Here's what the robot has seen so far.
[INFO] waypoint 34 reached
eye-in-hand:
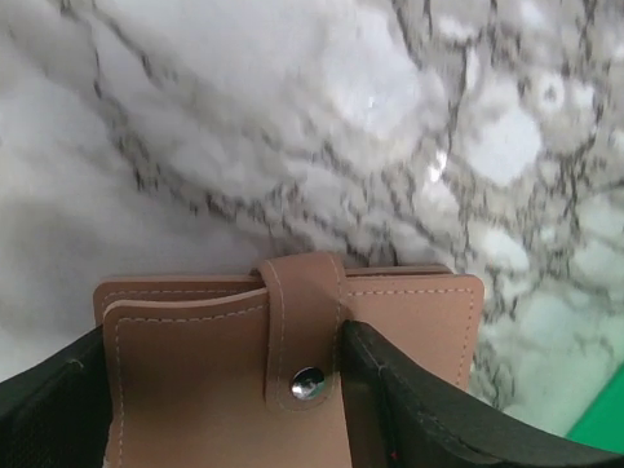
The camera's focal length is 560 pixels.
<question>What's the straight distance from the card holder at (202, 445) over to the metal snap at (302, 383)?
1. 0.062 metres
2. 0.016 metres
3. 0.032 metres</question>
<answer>3</answer>
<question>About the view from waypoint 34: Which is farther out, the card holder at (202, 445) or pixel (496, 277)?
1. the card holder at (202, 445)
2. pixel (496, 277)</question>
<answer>2</answer>
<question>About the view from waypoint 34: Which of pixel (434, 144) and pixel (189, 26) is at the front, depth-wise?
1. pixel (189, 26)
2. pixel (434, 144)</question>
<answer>1</answer>
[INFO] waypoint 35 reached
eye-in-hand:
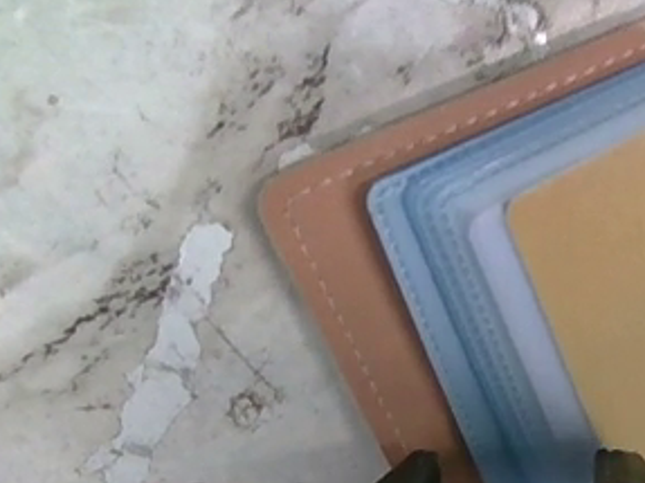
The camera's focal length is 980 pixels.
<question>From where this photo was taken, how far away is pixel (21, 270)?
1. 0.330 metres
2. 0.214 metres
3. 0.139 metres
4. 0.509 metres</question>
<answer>3</answer>
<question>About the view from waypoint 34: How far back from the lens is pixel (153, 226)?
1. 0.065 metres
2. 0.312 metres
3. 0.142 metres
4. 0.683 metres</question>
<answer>3</answer>
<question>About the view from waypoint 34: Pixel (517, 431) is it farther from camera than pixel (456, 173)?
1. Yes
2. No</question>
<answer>2</answer>
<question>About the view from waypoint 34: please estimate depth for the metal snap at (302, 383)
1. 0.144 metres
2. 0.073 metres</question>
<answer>1</answer>
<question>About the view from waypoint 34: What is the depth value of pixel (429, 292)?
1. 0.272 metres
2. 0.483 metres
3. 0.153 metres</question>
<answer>3</answer>
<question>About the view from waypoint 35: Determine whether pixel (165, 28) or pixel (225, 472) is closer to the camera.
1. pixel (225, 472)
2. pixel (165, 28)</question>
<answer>2</answer>
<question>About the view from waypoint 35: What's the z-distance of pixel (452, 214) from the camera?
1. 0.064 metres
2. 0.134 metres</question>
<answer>2</answer>
